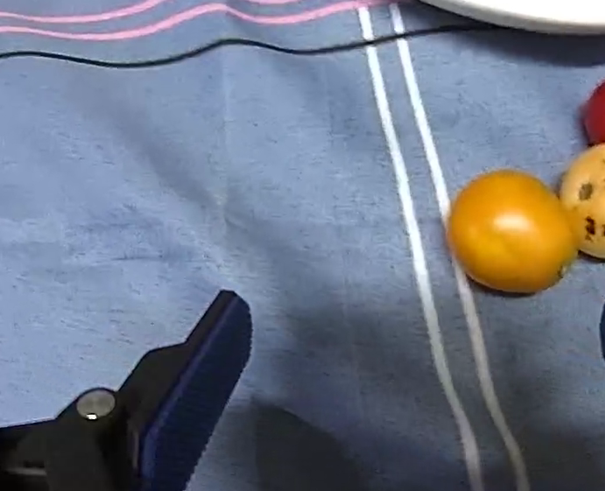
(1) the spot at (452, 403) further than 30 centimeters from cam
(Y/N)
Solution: N
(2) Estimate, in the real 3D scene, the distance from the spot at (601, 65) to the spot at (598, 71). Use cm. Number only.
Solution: 0.4
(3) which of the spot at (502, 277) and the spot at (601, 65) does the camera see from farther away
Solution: spot at (601, 65)
